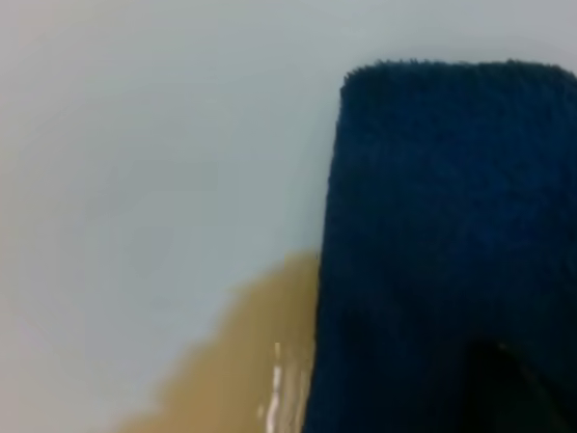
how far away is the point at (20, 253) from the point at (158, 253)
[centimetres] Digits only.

3.0

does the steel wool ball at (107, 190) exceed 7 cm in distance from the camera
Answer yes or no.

not in view

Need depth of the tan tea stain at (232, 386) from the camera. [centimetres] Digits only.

12.9

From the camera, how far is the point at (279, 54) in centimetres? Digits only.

14.1

